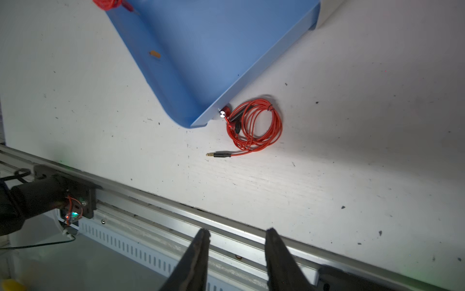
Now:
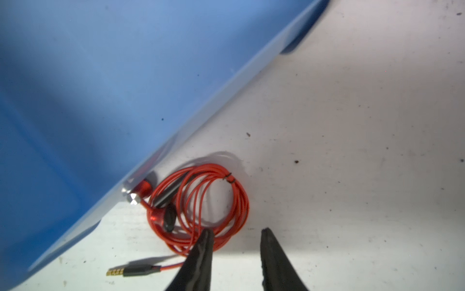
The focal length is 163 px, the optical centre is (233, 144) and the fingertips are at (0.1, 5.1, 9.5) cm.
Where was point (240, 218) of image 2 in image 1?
[275, 135]
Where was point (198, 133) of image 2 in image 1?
[255, 83]
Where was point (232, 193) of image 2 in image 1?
[272, 120]
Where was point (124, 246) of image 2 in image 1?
[214, 143]
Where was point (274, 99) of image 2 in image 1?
[304, 61]
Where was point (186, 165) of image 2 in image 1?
[247, 101]
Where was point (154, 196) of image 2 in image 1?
[230, 116]
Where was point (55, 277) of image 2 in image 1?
[185, 152]
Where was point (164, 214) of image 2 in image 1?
[235, 124]
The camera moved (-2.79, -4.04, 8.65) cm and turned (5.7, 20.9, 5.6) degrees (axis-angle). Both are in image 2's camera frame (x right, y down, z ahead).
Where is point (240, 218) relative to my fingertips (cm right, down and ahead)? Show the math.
In image 1: (275, 135)
Lens distortion: small, but non-square pixels can throw off triangulation
Depth by eye ≈ 11.5 cm
Right of the camera ≈ 0.4 cm
Down from the camera ≈ 4.9 cm
From the fingertips = (right, down, depth) − fingertips = (0.4, 4.9, 11.5) − (0.1, 5.1, 9.5) = (0.3, -0.2, 2.0) cm
Is that point where the fingertips would close? no
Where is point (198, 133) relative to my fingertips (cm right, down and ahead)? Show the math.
In image 1: (255, 83)
Lens distortion: small, but non-square pixels can throw off triangulation
Depth by eye ≈ 11.1 cm
Right of the camera = (x − centre x) × depth ÷ focal length = (198 − 233) × 11.1 ÷ 163 = -2.4 cm
Down from the camera = (y − centre y) × depth ÷ focal length = (133 − 144) × 11.1 ÷ 163 = -0.7 cm
From the fingertips = (right, down, depth) − fingertips = (-2.4, -0.7, 11.1) − (0.1, 5.1, 9.5) = (-2.5, -5.8, 1.6) cm
Is that point where the fingertips would close? no
